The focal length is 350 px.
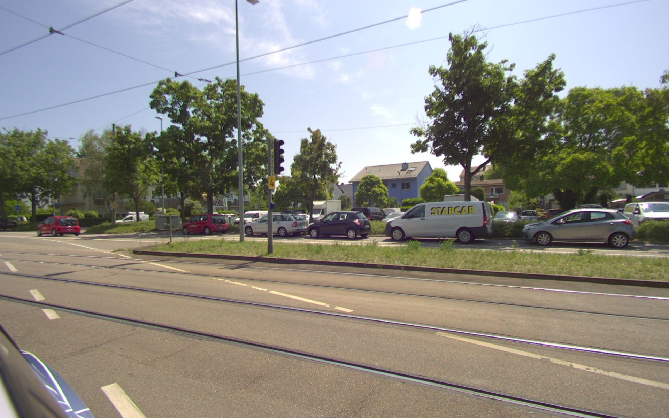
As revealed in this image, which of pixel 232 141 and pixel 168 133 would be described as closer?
pixel 168 133

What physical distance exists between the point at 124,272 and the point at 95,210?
51.5m

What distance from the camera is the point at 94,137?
147ft

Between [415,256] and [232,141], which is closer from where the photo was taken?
[415,256]

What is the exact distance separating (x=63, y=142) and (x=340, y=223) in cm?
4657

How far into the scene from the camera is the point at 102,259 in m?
12.1

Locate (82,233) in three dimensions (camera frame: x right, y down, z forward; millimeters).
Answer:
(-18352, 1884, 25808)

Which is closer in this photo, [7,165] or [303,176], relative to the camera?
[303,176]

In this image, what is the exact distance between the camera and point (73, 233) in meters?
25.0

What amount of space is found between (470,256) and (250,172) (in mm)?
25263

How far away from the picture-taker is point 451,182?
42582 millimetres

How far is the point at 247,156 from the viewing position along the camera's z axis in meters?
29.8

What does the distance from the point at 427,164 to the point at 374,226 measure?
4499 cm

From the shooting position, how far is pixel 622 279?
656 cm

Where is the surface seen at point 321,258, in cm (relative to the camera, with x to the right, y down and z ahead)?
(-24, 142, 995)

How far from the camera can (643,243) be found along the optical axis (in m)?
14.2

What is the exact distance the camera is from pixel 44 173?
1719 inches

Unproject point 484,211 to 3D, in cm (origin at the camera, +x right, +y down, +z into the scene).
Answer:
(687, 18, 1539)

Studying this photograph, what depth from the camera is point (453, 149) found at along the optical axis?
17680mm

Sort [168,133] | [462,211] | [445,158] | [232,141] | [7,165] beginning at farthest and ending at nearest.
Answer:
[7,165], [232,141], [168,133], [445,158], [462,211]

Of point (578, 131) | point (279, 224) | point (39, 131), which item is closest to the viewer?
point (279, 224)

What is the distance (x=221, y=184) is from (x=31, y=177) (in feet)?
90.0

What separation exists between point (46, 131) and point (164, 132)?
26.5 meters
